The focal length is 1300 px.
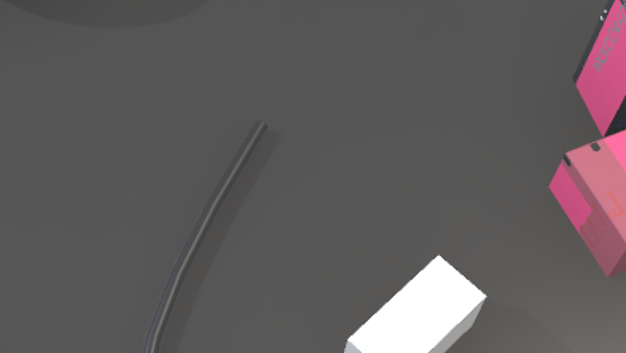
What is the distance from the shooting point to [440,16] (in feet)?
1.750

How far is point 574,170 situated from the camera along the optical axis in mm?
473

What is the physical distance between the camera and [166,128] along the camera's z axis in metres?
0.494

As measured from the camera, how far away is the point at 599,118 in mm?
508

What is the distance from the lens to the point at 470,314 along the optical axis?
1.455 feet
